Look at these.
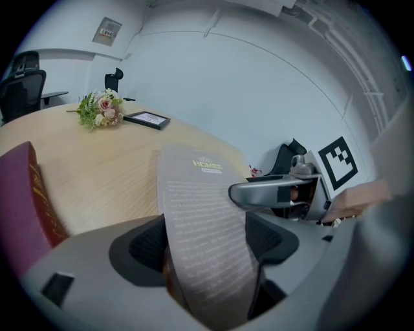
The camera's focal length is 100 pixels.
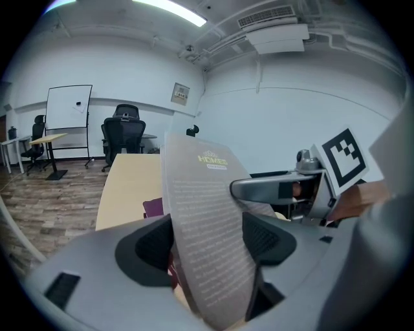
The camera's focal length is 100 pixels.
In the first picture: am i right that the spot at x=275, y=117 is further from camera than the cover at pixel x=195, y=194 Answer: Yep
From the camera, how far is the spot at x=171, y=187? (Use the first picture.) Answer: 95 millimetres
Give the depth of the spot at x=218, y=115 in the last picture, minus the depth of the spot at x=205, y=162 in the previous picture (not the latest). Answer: 2022 millimetres
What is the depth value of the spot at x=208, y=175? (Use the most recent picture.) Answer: 120 millimetres
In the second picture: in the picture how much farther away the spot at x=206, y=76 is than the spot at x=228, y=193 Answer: 2268 millimetres
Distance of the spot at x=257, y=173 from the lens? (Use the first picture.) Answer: 1245 millimetres
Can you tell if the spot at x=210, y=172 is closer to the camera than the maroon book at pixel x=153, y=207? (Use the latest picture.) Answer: Yep
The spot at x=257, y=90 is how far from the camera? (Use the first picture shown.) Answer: 1015 millimetres
